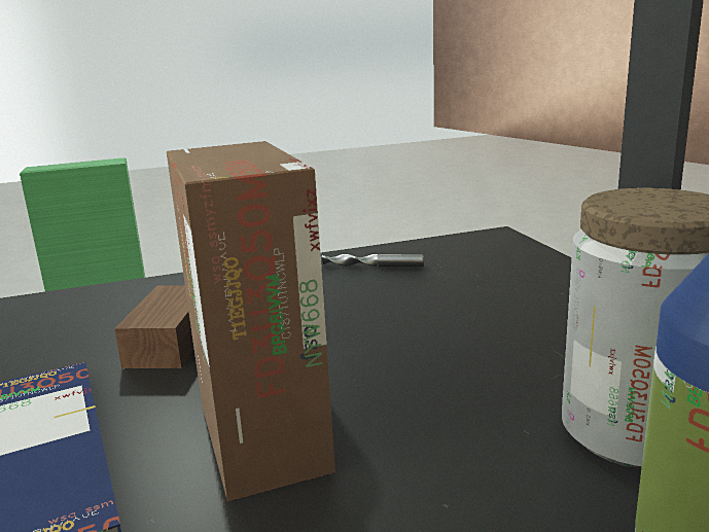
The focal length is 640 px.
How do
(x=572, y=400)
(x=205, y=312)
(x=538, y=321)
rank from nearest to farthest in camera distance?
(x=205, y=312) < (x=572, y=400) < (x=538, y=321)

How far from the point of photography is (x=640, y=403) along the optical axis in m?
0.307

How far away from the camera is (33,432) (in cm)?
36.2

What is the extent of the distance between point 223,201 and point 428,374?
0.212 metres

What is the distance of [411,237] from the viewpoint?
9.169 ft

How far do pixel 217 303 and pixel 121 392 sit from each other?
0.179m

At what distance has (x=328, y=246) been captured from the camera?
2.726 m

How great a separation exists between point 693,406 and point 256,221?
18.0 cm

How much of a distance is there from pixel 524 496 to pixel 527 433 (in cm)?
5.3

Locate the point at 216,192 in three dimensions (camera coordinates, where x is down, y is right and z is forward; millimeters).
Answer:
(-31, -58, 267)

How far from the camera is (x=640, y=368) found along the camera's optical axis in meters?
0.302

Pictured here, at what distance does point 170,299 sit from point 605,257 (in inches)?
12.58

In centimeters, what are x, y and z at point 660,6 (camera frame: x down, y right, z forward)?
(-61.8, 72.7, 151.8)

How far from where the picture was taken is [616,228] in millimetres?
292

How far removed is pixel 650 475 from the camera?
244 mm

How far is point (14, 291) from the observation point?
2384mm

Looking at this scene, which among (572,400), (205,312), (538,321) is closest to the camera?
(205,312)

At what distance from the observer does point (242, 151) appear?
32.9cm

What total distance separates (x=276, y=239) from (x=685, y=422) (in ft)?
0.568

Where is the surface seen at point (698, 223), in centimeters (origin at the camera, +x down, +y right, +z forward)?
(-1.8, 14.9, 27.8)

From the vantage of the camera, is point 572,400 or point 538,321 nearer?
point 572,400

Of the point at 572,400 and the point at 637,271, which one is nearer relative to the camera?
the point at 637,271
